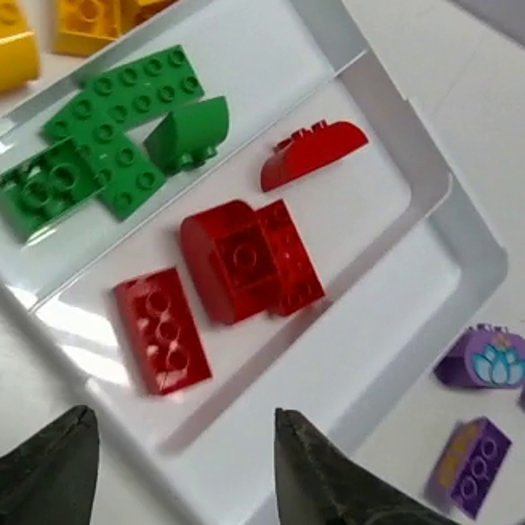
Input: Considering only width, is the green lego located at (181, 144) narrow enough to pass between fingers opened to 2.5 centimeters?
(A) No
(B) Yes
Output: A
Input: Does the green lego located at (181, 144) have to shift right or left so it's in the horizontal middle of the photo?
(A) right
(B) left
Output: A
